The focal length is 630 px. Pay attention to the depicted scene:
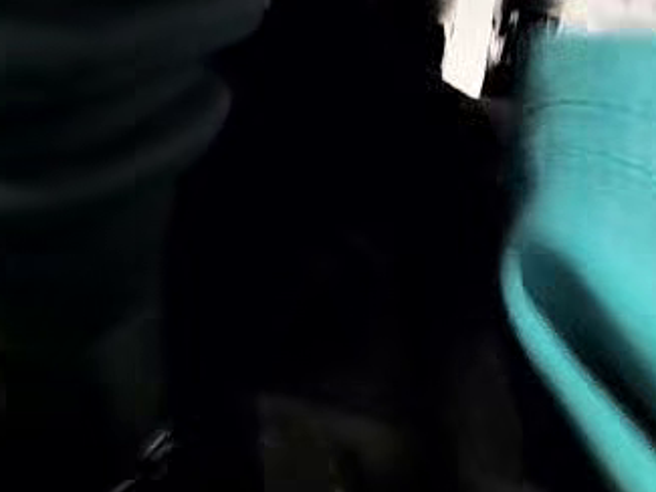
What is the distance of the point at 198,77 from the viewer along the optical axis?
0.075m

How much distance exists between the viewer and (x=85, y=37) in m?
0.063

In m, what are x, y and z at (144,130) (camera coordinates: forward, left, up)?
(0.073, 0.020, 0.013)

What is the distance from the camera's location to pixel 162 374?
94 mm

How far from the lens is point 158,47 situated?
0.067 meters

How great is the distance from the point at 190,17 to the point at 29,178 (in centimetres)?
2.5

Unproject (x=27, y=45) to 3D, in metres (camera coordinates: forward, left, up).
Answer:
(0.063, 0.028, 0.019)

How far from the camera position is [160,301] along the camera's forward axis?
9.3cm

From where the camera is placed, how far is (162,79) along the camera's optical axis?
0.231ft

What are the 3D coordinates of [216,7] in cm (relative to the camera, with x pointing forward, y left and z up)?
(6.8, 1.2, 2.5)

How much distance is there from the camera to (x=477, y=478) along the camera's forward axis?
92 mm

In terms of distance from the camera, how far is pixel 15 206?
73 millimetres

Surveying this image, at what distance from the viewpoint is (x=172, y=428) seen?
0.317ft
